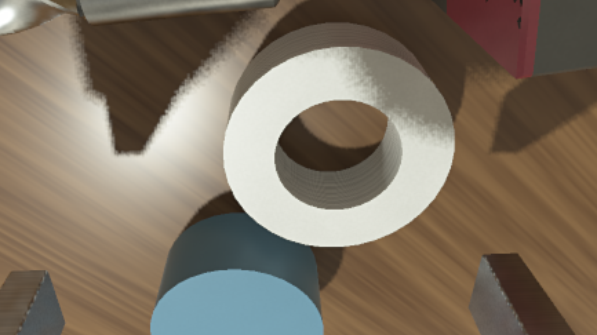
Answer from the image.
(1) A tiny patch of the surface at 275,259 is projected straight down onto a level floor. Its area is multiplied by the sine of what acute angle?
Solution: approximately 0 degrees
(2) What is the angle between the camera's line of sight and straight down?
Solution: approximately 32 degrees
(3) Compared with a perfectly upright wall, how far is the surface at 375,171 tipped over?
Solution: approximately 0 degrees
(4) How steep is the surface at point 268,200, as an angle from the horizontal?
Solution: approximately 0 degrees
